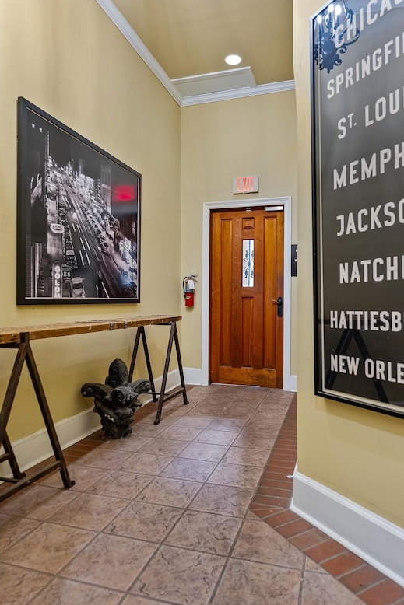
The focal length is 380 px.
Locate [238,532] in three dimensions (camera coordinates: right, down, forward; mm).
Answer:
(166, 1032, 1719)

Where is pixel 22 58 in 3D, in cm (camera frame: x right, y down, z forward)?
(-108, -147, 235)

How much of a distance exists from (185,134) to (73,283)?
2856mm

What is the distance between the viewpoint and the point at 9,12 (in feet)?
7.43

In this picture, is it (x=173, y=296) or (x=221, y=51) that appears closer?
(x=221, y=51)

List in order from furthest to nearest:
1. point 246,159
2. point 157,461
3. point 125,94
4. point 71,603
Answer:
point 246,159 → point 125,94 → point 157,461 → point 71,603

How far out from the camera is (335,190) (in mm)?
1683

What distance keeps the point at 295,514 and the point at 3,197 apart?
7.57 feet

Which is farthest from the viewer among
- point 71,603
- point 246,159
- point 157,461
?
point 246,159

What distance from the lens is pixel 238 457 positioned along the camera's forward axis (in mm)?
2544

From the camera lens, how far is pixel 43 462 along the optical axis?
2528 millimetres

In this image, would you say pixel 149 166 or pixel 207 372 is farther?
pixel 207 372

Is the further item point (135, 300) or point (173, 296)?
point (173, 296)

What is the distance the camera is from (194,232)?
4755mm

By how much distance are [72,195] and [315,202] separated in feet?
5.88

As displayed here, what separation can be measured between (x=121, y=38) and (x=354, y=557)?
408 cm

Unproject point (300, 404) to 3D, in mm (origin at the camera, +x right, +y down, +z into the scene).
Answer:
(494, 514, 1909)

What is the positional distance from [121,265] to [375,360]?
2.44m

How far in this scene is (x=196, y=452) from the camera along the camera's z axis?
2.65 metres

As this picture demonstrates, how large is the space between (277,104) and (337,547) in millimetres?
4367

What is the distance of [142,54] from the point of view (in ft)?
12.3

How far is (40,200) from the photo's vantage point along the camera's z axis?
249 centimetres

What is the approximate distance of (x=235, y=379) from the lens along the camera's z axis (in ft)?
15.4
